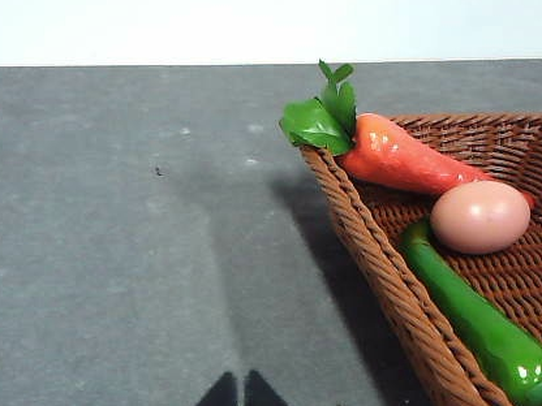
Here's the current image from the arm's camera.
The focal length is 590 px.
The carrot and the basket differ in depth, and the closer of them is the basket.
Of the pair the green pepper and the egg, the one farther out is the egg.
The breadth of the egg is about 2 inches.
